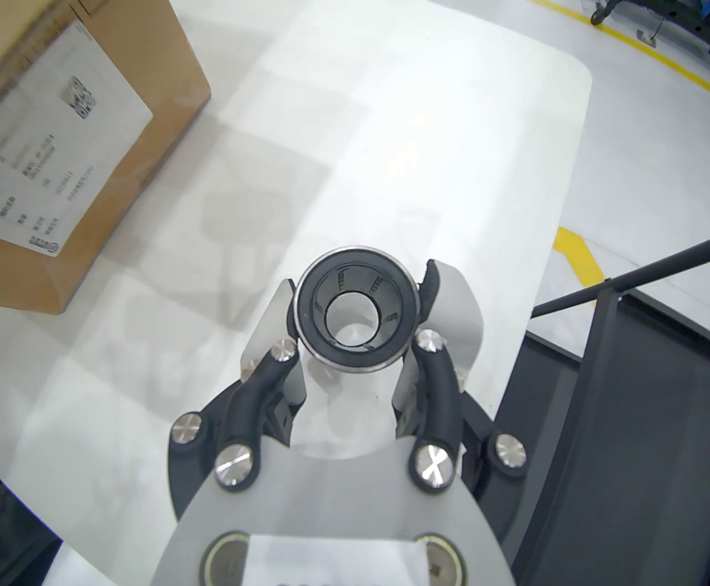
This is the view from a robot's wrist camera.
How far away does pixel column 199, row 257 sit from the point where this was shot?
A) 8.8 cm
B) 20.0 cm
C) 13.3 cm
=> B)
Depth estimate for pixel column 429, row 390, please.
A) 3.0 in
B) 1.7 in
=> A)
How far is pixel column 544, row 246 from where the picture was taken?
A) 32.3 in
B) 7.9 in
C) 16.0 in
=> B)
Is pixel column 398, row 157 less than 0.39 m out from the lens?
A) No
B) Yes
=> B)
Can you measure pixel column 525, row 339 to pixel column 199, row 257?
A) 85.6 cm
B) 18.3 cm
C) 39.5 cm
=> A)
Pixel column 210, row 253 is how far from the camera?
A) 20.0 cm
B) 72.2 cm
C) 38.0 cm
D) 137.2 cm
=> A)
